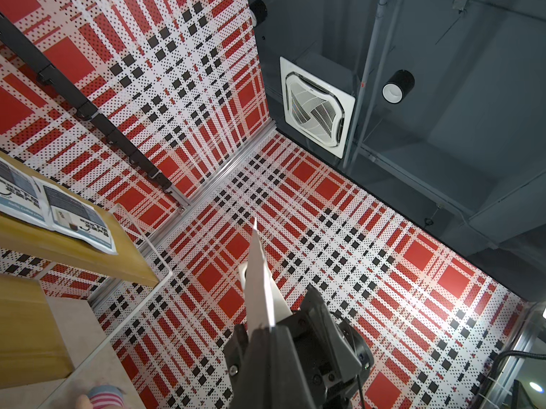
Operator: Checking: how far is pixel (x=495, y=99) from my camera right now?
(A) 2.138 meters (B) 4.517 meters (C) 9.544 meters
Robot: A
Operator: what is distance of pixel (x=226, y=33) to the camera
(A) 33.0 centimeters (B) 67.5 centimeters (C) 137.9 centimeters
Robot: B
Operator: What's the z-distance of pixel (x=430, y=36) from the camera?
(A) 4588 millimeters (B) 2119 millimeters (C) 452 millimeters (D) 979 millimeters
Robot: B
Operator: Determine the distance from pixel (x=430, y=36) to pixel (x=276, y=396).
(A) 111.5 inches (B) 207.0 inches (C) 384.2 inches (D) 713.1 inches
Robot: A
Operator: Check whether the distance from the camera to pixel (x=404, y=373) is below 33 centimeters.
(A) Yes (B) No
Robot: B
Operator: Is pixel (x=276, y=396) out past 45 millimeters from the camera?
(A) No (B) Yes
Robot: B
